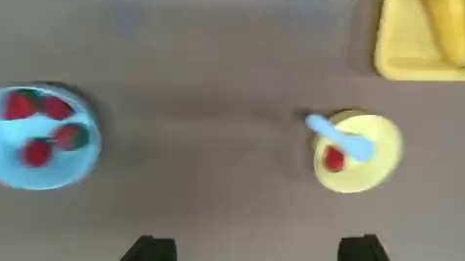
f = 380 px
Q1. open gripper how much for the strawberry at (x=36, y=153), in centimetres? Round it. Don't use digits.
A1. three centimetres

